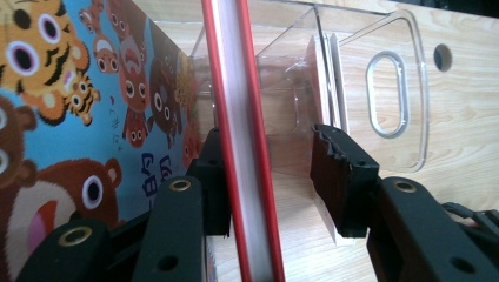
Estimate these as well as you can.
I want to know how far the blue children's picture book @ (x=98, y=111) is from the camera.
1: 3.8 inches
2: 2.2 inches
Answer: 1
